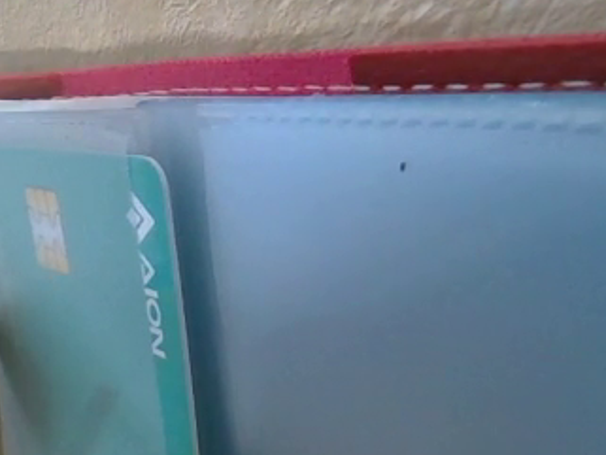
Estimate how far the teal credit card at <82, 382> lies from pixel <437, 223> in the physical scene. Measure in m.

0.058m

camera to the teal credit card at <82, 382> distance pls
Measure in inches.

3.9in

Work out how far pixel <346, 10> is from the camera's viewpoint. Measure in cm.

7.2cm

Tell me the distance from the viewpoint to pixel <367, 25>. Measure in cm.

7.1cm

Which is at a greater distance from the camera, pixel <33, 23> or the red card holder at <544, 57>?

pixel <33, 23>

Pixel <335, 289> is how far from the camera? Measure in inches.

2.8in

